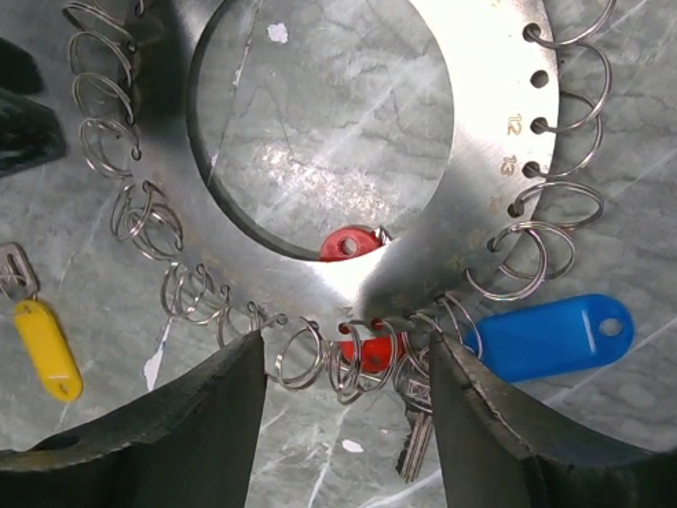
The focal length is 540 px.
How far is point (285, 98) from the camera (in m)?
0.17
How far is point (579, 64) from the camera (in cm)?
13.8
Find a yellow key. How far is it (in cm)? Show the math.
Location: (37, 324)
Endpoints: (26, 300), (71, 401)
Size in pixels = sqrt((71 - 26)^2 + (401 - 300)^2) = 111 px
Actual size: about 4.9 cm
Distance = focal length * actual size / size in pixels = 540 * 4.9 / 111 = 23.8 cm
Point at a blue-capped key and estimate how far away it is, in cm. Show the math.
Location: (581, 333)
Endpoints: (484, 352), (634, 322)
Size in pixels = sqrt((634 - 484)^2 + (352 - 322)^2) = 153 px
Actual size: about 4.3 cm
Distance = focal length * actual size / size in pixels = 540 * 4.3 / 153 = 15.2 cm
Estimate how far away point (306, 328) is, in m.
0.19
